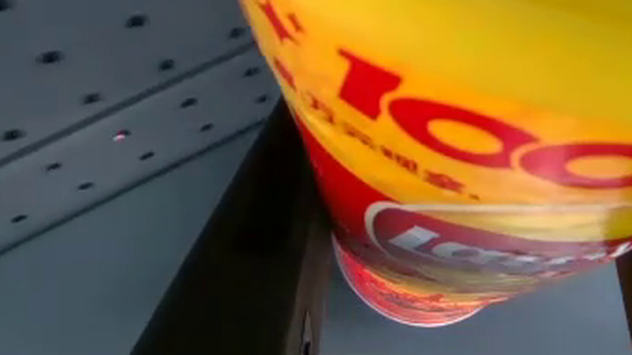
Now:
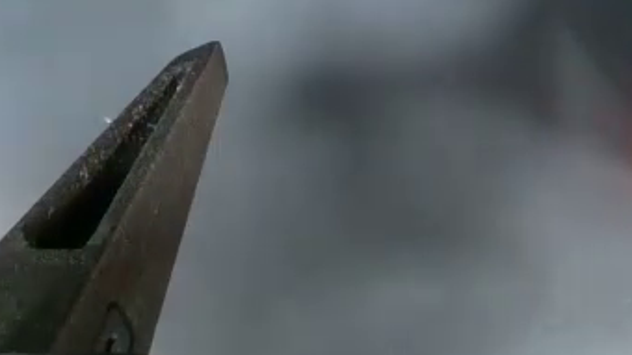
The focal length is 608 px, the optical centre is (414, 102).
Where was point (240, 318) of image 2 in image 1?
out of view
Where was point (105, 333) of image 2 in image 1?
on the gripper
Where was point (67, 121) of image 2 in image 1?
out of view
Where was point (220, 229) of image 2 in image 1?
out of view
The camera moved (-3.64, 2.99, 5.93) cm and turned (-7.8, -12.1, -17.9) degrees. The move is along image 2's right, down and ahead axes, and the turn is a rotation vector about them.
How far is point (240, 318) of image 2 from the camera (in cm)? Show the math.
In image 1: out of view, so can't triangulate
Depth by eye ≈ 17.0 cm
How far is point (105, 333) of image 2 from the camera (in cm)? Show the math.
In image 1: it moves with the camera, so can't triangulate
Depth by eye ≈ 7.6 cm
